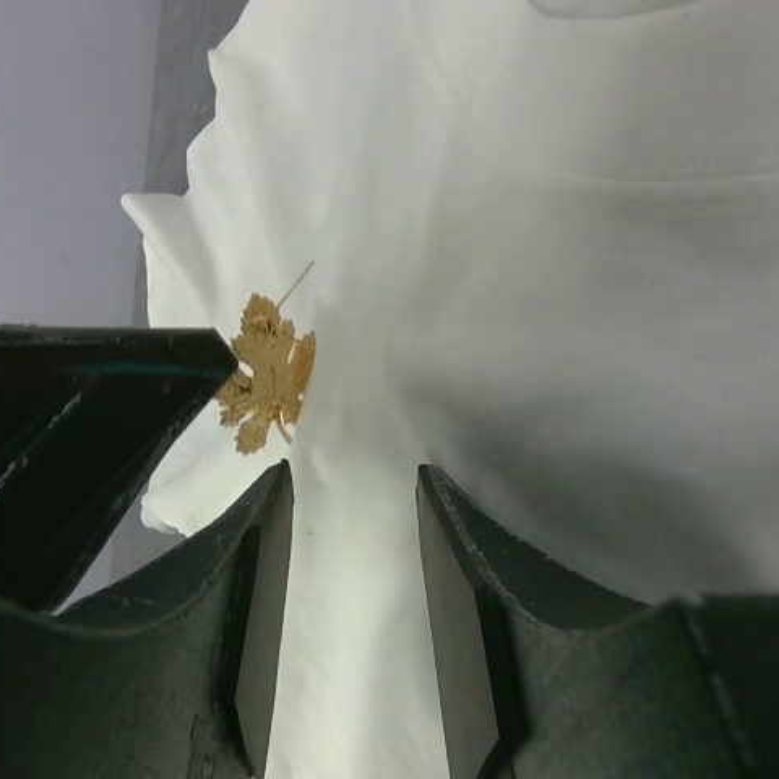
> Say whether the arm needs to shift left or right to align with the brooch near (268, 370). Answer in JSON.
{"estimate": "left"}
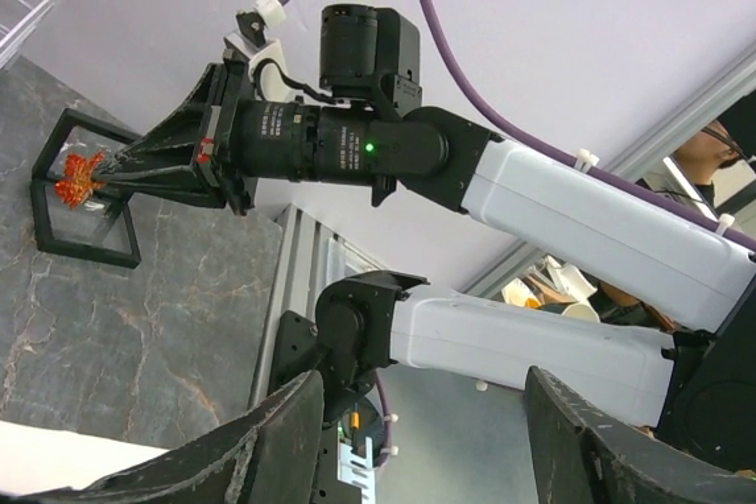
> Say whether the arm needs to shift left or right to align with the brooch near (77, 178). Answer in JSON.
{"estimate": "left"}
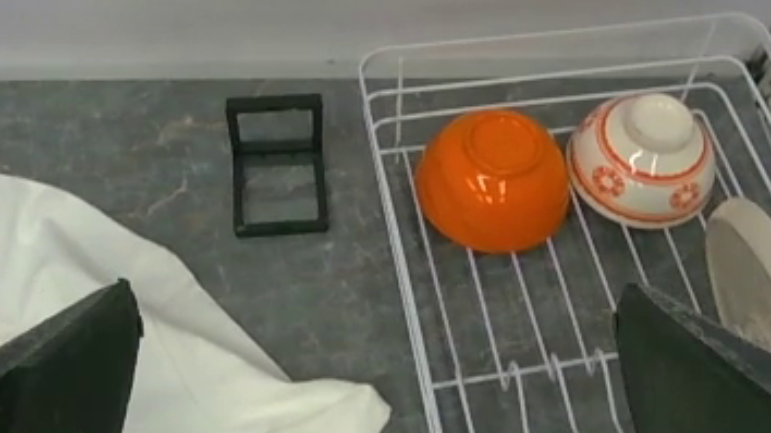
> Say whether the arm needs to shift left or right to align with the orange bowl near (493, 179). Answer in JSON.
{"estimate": "right"}
